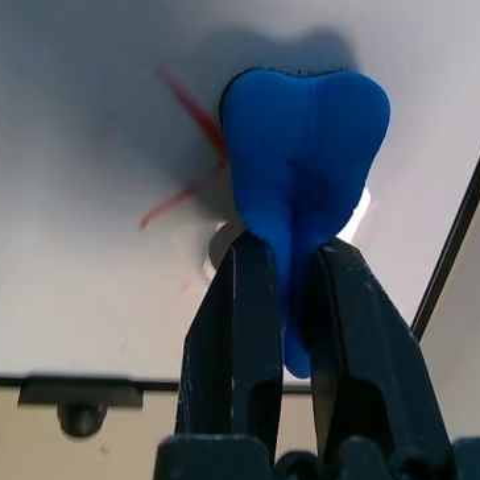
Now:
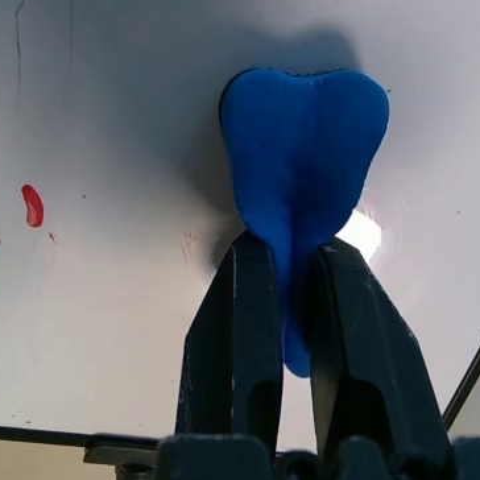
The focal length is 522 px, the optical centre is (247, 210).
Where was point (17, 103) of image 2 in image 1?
out of view
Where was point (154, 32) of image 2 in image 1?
out of view
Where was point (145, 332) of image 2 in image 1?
[66, 252]
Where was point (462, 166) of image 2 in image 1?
[398, 27]
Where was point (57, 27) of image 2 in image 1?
out of view
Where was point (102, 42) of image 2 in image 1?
out of view
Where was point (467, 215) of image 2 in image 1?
[411, 87]
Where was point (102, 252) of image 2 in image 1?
[0, 158]
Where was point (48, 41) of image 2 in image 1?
out of view
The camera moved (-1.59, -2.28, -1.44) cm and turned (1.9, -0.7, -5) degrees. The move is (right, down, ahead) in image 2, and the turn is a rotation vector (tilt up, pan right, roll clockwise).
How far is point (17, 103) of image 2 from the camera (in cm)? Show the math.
Match in image 1: out of view, so can't triangulate
Estimated depth: about 11.2 cm
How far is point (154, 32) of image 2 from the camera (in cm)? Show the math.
Match in image 1: out of view, so can't triangulate
Estimated depth: about 10.9 cm
